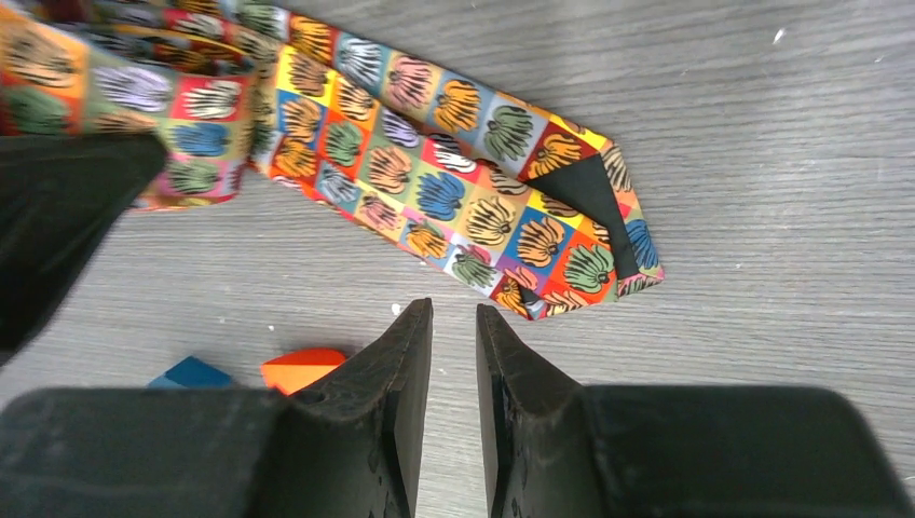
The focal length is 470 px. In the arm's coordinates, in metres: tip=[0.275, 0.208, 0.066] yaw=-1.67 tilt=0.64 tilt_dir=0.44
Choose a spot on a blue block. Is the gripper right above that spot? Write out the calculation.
Blue block: at (192, 375)
Going straight down, the gripper lands at: (489, 270)
Offset right in the image ≈ -0.181 m
Offset up in the image ≈ -0.090 m
Image right, in the arm's axes = (cos(yaw), sin(yaw)) = (cos(-1.67), sin(-1.67)) = (-0.099, -0.995)
Image up, in the arm's axes = (-sin(yaw), cos(yaw)) = (0.995, -0.099)
Move = offset right × image right + offset up × image up = -0.181 × (-0.099, -0.995) + (-0.090) × (0.995, -0.099) = (-0.072, 0.189) m
New position = tip + move = (0.275, 0.208) + (-0.072, 0.189) = (0.203, 0.397) m
Distance to move = √((-0.072)² + 0.189²) = 0.202 m
Lined up (within 0.02 m)? 0.202 ≥ 0.02, so no
